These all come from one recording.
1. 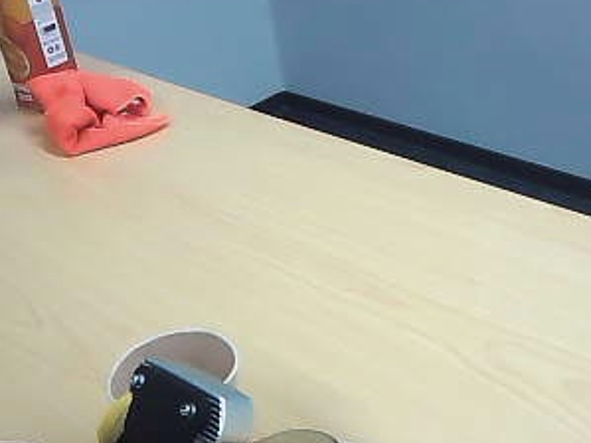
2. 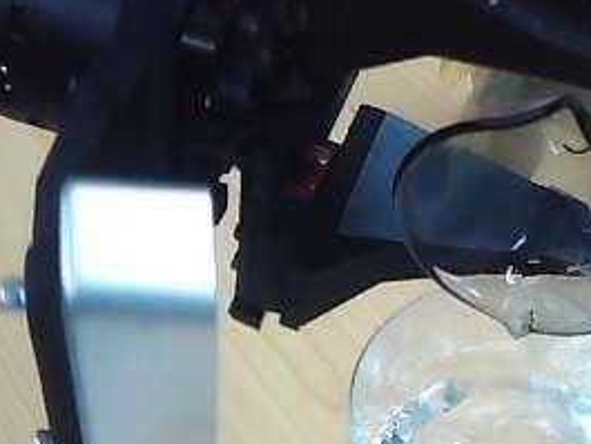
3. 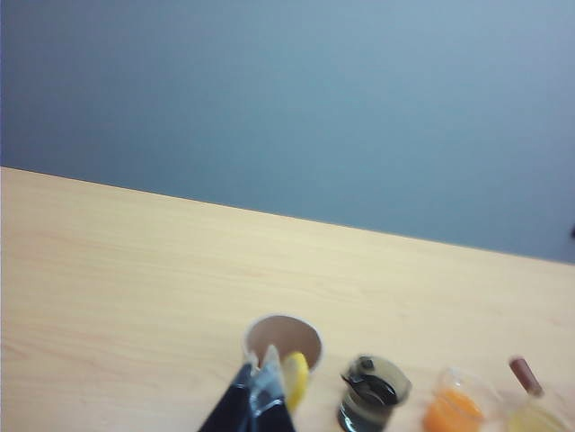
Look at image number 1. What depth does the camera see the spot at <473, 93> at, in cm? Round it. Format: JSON {"answer_cm": 226}
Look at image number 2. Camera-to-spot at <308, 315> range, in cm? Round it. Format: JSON {"answer_cm": 25}
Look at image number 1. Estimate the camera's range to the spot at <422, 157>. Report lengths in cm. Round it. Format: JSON {"answer_cm": 248}
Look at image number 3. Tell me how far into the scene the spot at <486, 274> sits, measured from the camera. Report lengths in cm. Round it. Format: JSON {"answer_cm": 71}
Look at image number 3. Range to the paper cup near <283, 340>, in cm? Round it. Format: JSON {"answer_cm": 39}
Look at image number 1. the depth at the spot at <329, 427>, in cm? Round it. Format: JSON {"answer_cm": 58}
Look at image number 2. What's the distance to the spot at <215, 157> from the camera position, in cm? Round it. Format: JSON {"answer_cm": 22}
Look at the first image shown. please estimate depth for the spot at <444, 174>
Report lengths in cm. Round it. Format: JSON {"answer_cm": 85}
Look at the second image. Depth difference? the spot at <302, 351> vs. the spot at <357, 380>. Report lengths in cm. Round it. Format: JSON {"answer_cm": 25}
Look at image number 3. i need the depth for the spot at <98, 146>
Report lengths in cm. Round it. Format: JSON {"answer_cm": 156}
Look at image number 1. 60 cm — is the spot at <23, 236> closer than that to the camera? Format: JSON {"answer": false}
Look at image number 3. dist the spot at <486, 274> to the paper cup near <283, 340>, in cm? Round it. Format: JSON {"answer_cm": 47}
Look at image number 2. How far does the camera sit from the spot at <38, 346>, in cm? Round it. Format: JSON {"answer_cm": 16}
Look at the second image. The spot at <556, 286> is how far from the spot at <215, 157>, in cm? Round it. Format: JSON {"answer_cm": 8}
